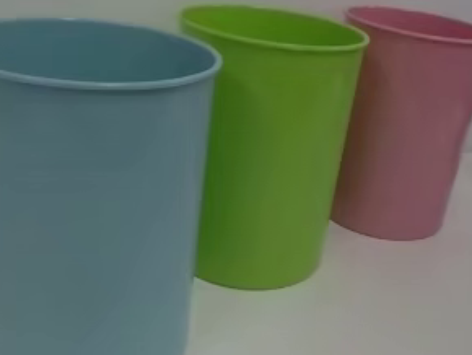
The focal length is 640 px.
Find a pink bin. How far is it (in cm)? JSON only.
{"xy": [417, 93], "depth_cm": 58.1}
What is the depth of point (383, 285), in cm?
57.0
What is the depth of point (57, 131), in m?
0.32
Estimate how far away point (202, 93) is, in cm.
36.4
